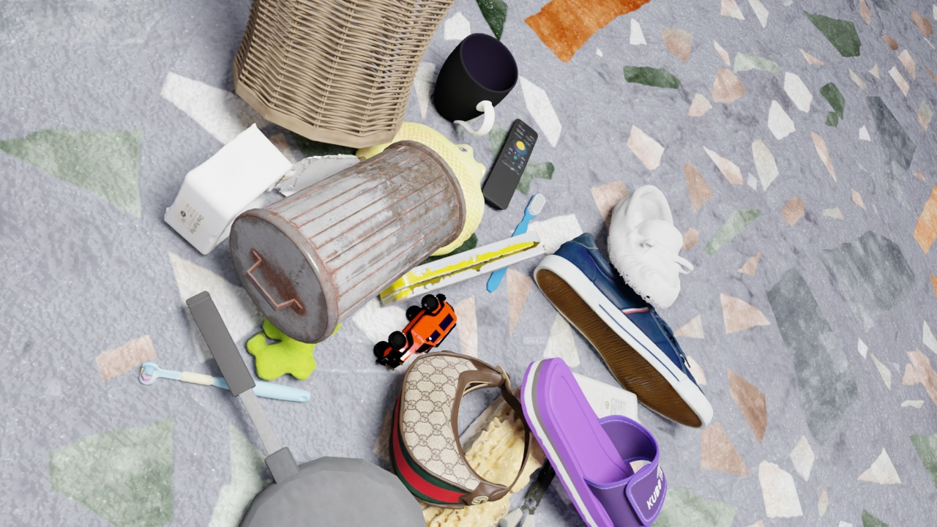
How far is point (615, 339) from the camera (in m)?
0.80
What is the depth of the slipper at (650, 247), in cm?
87.2
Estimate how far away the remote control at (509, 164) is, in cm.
89.2
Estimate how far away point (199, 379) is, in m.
0.62
